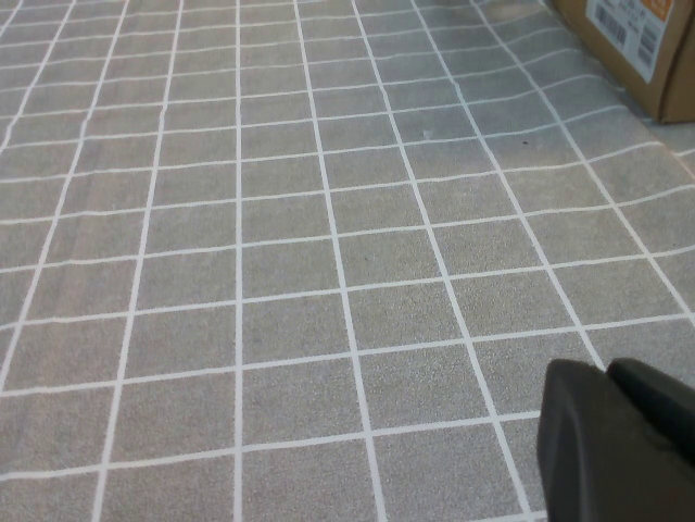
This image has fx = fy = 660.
- Find the depth of the printed label at (640,44). Measure in centimeters. No need to be exact. Reply in plain English.
- Estimated at 39 centimetres.
- From the camera, how far is pixel (52,375) in centimeters? No need to be exact. Reply in plain English.
- 27 centimetres, roughly.
- From where this photo was taken, how far away is pixel (691,65) in centimeters? No need to be exact. Reply in plain English.
- About 36 centimetres.
- Pixel (258,449) closer than pixel (303,189)? (yes/no)
- yes
- Camera distance of pixel (642,353) in centimeters? No need to be exact. Reply in plain English.
- About 27 centimetres from the camera.
- Is distance camera to pixel (492,404) smaller than 41 centimetres? (yes/no)
- yes
- Pixel (608,165) is how far from the camera in centimeters? No need to be exact. Reply in plain English.
- Close to 36 centimetres.
